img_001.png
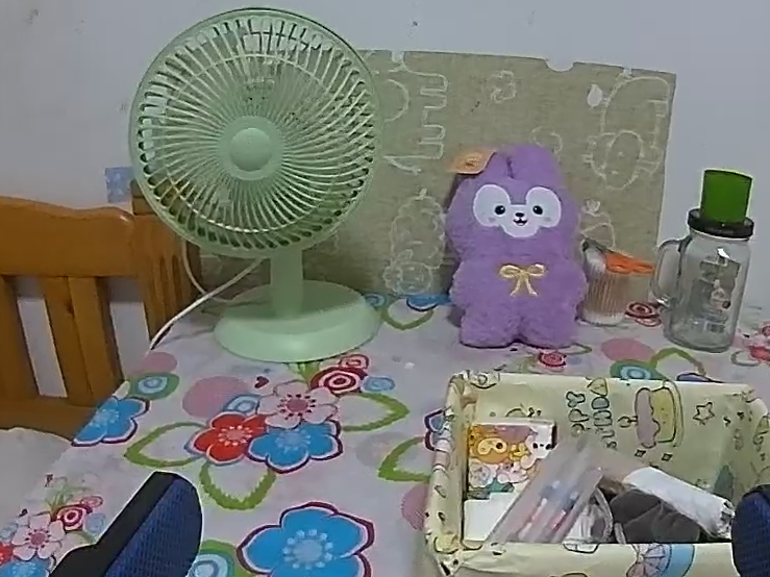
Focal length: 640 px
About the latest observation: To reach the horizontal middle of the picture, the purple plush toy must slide left.
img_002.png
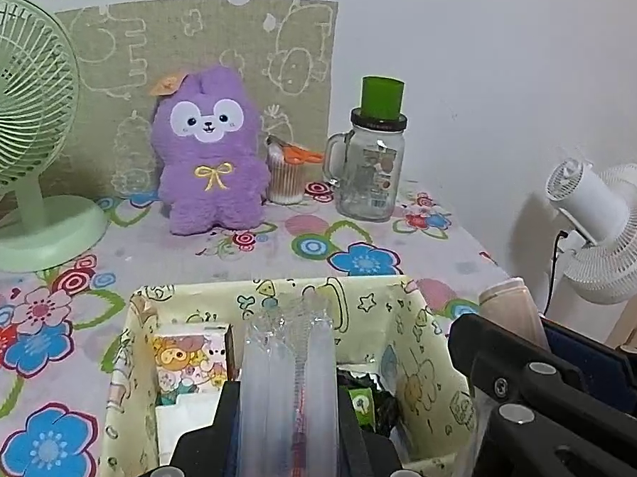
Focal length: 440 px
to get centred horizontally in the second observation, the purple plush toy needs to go right.
